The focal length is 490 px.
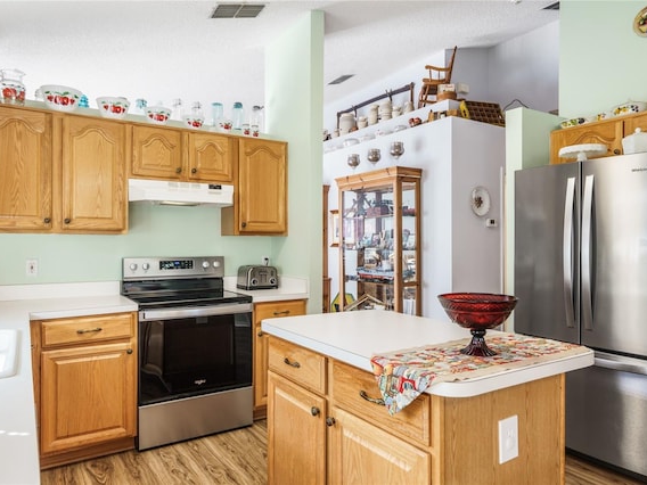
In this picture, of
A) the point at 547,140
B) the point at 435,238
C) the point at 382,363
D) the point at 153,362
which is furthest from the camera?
the point at 435,238

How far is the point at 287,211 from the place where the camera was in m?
3.88

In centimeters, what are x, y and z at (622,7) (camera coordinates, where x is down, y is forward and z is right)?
(-163, 342, 207)

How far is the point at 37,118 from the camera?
294cm

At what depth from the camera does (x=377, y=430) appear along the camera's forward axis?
60.8 inches

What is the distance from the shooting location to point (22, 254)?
3.14m

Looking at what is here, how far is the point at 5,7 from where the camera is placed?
9.94ft

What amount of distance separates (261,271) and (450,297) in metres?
2.36

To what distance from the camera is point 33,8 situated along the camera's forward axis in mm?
3103

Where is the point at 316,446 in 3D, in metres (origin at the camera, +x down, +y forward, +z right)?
(0.76, 1.82, -0.03)

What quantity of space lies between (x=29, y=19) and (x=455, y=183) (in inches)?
141

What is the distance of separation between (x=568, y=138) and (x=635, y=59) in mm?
664

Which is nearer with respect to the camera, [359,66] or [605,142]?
[605,142]

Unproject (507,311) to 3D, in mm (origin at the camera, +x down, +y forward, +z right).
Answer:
(204, 1456, 545)

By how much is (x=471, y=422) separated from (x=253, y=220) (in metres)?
2.59

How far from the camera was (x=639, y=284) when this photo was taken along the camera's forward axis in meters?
2.58

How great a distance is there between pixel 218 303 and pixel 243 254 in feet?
2.82

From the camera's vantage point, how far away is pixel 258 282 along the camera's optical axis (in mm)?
3766

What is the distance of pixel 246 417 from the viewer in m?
3.32

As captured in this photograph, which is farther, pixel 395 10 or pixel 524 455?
pixel 395 10

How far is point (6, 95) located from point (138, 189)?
0.92 meters

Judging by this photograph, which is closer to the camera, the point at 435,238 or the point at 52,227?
the point at 52,227

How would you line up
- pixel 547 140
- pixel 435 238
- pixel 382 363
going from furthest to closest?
pixel 435 238, pixel 547 140, pixel 382 363
